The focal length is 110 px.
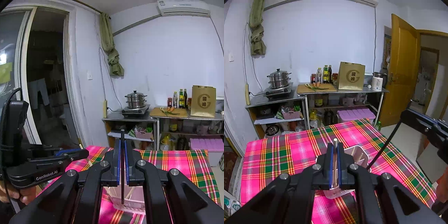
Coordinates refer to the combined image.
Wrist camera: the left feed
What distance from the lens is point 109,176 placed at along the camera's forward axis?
0.067 meters

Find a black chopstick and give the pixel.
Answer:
(122, 165)

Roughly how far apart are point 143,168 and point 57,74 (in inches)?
123.00

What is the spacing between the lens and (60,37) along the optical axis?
2306 mm

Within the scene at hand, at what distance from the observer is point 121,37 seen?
146.0 centimetres

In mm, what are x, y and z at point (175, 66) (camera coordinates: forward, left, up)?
(1179, -859, 648)

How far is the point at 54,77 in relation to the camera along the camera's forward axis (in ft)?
8.162

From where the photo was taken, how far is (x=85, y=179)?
0.063 metres

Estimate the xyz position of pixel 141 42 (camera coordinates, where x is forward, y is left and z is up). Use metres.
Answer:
(1.325, -0.422, 1.075)

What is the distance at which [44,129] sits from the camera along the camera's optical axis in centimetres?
239.0

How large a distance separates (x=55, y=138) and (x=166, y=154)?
107.97 inches

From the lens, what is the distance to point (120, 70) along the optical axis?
1.597 m

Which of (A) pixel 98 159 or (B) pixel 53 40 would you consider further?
(B) pixel 53 40

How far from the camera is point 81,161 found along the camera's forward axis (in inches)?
22.86

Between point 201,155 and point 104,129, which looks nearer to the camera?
point 201,155

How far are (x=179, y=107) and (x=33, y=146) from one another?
152.8 cm

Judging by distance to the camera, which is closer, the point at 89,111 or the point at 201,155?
the point at 201,155

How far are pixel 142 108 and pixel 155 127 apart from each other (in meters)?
0.297
